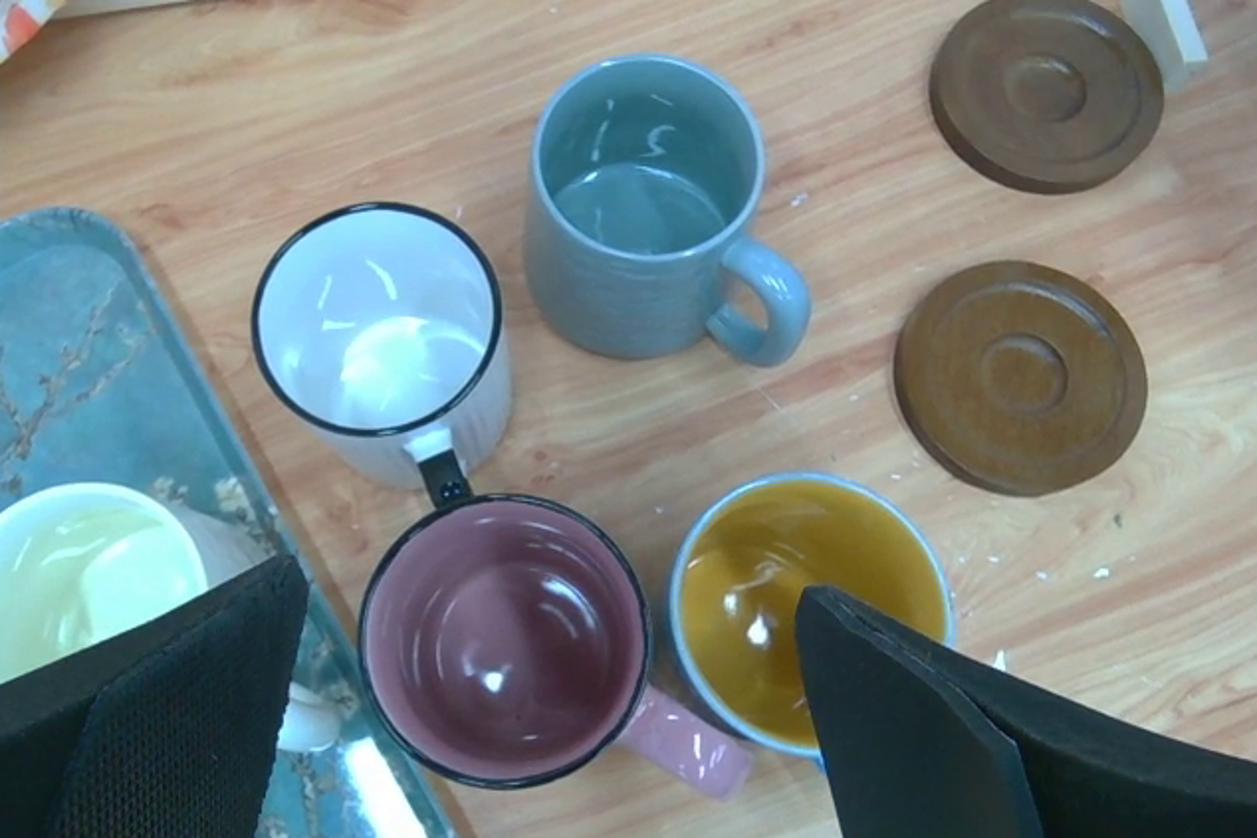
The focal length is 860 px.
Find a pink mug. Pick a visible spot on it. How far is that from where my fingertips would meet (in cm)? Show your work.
Where the fingertips would meet: at (546, 590), depth ≈ 14.9 cm
Pink mug: at (502, 613), depth ≈ 35.8 cm
Ahead = object depth − fingertip depth = 35.8 − 14.9 = 20.9 cm
Right of the fingertips ≈ -1.9 cm
Down from the fingertips ≈ 3.5 cm
Total distance = √(ahead² + right² + down²) = √(20.9² + (-1.9)² + 3.5²) = 21.3 cm
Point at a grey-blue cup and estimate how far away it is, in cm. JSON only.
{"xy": [649, 139], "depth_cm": 38.6}
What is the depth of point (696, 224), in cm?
40.5
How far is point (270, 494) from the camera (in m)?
0.384
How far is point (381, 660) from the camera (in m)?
0.259
